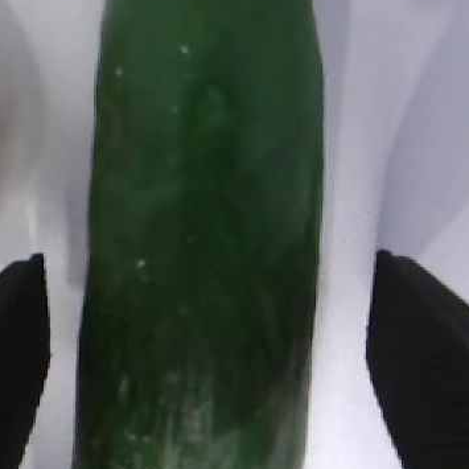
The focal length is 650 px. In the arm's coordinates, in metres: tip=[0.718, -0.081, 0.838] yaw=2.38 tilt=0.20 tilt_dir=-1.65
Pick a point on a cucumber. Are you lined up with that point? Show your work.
Cucumber: at (202, 205)
Where the gripper would land: (205, 302)
Offset right in the image ≈ 0.001 m
Offset up in the image ≈ 0.025 m
Image right, in the arm's axes = (cos(yaw), sin(yaw)) = (cos(2.38), sin(2.38)) = (-0.724, 0.690)
Image up, in the arm's axes = (-sin(yaw), cos(yaw)) = (-0.690, -0.724)
Move = offset right × image right + offset up × image up = 0.001 × (-0.724, 0.690) + 0.025 × (-0.690, -0.724) = (-0.018, -0.017) m
Target = tip + move = (0.718, -0.081) + (-0.018, -0.017) = (0.700, -0.098) m
Length of the move = √((-0.018)² + (-0.017)²) = 0.025 m
Lined up (within 0.02 m)? 0.025 ≥ 0.02, so no
